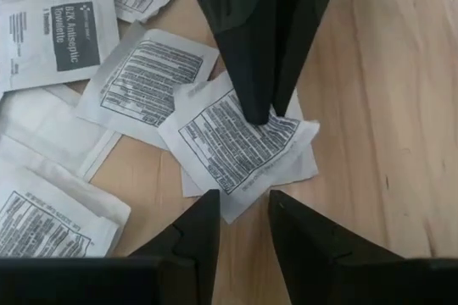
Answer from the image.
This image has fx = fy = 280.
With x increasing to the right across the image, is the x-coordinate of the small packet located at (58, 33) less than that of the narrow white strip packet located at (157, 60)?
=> yes
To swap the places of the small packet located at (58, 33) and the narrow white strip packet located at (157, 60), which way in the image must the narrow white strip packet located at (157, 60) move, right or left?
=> left
